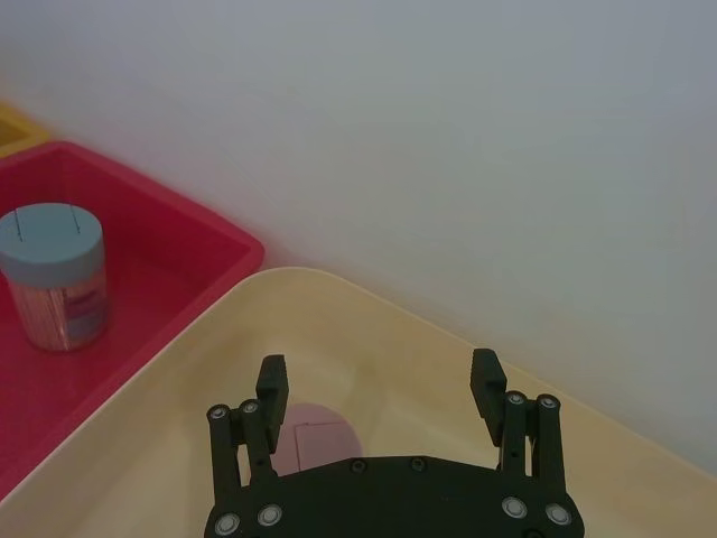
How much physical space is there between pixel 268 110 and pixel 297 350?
0.159 m

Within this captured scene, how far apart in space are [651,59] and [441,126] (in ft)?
0.314

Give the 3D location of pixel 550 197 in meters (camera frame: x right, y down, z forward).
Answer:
(0.101, -0.038, 0.232)

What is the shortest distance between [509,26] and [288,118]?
0.439ft

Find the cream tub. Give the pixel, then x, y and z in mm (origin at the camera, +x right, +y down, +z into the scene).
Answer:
(169, 450), at (-103, 98, 237)

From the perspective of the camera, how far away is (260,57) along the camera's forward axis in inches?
10.12

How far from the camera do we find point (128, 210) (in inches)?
12.34

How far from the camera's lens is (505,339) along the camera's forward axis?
0.949ft

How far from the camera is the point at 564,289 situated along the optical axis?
25.5cm

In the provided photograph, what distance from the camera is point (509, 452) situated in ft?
0.418

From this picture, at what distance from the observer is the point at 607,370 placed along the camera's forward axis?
0.271 metres

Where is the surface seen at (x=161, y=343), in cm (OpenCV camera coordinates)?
(-9.9, 3.7, 21.8)

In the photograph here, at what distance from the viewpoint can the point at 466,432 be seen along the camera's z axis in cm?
28.8

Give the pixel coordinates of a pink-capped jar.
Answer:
[319,441]

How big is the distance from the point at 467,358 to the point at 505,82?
15.6 centimetres

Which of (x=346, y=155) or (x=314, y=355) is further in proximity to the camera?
(x=314, y=355)

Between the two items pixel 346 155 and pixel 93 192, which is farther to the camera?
pixel 93 192

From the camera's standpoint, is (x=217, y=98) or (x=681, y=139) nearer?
(x=681, y=139)

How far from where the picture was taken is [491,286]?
0.898ft
